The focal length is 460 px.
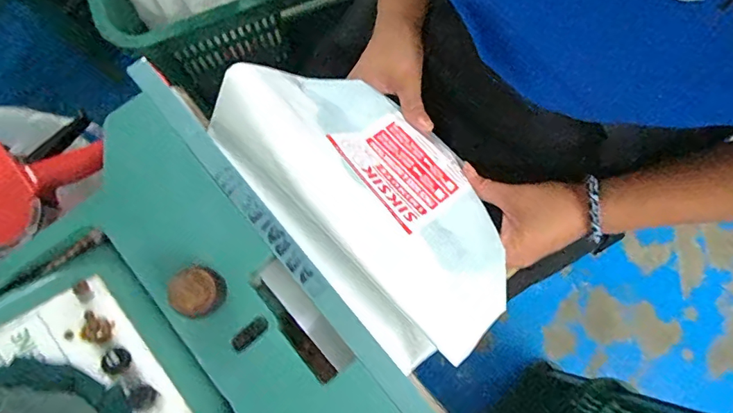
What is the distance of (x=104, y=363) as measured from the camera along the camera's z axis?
313mm

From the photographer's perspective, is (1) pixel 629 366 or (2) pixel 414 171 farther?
(1) pixel 629 366

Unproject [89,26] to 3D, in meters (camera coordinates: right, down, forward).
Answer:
(-0.687, -0.446, 1.148)

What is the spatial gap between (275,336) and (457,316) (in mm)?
124

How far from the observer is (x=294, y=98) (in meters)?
0.35

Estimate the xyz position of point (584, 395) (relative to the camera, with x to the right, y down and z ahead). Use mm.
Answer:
(334, 288, 707)

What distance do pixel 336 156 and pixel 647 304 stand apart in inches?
39.09

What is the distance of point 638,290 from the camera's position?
3.469 feet

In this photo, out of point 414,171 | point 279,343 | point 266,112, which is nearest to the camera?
point 279,343

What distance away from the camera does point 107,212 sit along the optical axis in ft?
1.09

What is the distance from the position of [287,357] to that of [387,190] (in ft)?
0.45

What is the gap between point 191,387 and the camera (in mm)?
322

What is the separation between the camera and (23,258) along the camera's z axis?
32.0 centimetres

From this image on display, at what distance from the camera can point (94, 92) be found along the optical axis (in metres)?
1.26

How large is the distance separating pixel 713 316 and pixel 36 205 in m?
1.27

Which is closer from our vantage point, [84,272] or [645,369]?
[84,272]

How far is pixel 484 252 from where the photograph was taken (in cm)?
35.4

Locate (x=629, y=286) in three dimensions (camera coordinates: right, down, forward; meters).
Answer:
(0.603, 0.184, 1.061)

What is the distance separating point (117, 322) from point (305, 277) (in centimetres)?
13.7

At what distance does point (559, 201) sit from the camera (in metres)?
0.39

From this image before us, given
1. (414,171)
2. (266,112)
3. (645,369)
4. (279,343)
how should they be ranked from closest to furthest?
(279,343), (266,112), (414,171), (645,369)

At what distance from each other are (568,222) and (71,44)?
124.4cm
